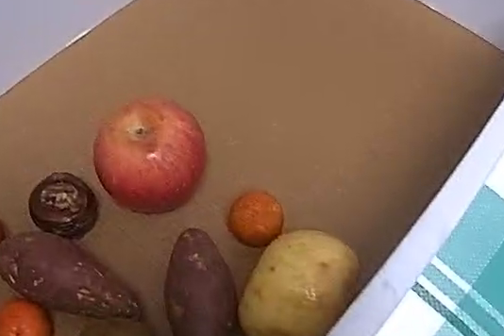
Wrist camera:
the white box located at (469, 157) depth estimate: 26.1 centimeters
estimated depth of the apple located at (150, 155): 32.3 centimeters
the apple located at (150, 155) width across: 6.6 centimeters
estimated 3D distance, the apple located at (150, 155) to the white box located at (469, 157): 17.0 centimeters
